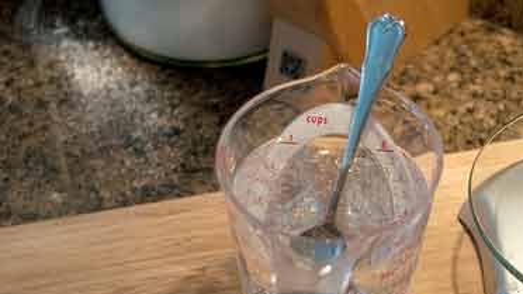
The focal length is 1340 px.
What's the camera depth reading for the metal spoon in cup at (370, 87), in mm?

About 654 mm.

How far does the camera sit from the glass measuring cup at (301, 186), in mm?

712 mm.

